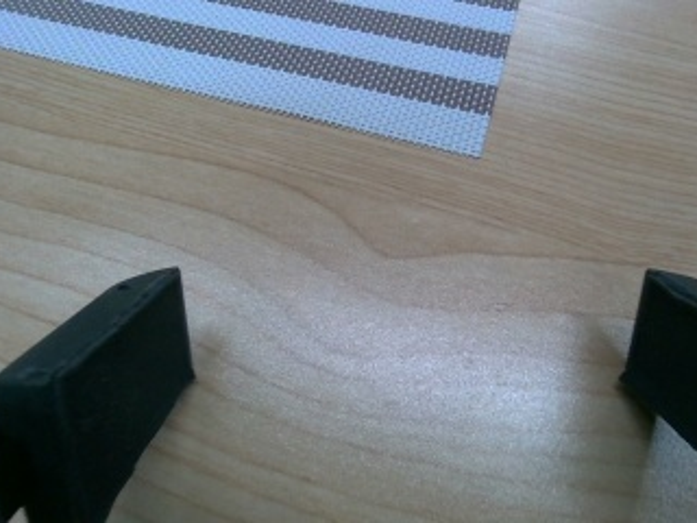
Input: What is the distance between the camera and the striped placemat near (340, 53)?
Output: About 13.8 centimeters.
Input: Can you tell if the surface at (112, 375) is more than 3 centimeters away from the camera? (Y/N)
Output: Y.
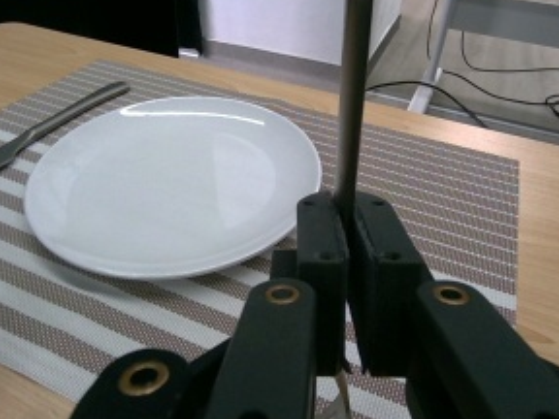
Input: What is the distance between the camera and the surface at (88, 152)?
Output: About 33.2 centimeters.
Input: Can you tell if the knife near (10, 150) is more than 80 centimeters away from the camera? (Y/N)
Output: N.
